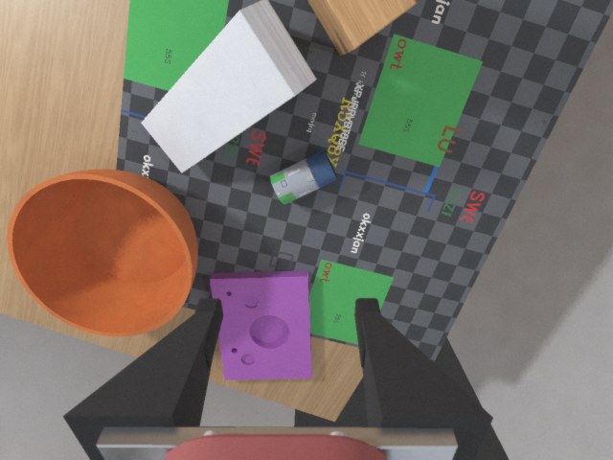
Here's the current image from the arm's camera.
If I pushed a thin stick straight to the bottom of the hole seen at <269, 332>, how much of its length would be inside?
1.1 centimetres.

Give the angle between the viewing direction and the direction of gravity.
23°.

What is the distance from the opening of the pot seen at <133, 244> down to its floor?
7.2 centimetres.

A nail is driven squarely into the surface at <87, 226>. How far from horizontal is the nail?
90°.

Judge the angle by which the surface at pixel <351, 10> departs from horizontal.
0°.

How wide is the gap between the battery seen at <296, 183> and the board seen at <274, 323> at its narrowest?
8.9 centimetres.

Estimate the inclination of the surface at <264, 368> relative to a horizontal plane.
0°.

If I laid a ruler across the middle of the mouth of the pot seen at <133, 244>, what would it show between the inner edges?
16.4 centimetres.

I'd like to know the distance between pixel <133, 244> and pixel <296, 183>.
20.7 centimetres.

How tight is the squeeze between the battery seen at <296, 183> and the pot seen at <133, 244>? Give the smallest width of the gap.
9.1 centimetres.

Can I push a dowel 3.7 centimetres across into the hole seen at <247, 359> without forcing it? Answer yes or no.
No.

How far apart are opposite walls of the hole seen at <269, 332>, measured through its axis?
4.9 centimetres.

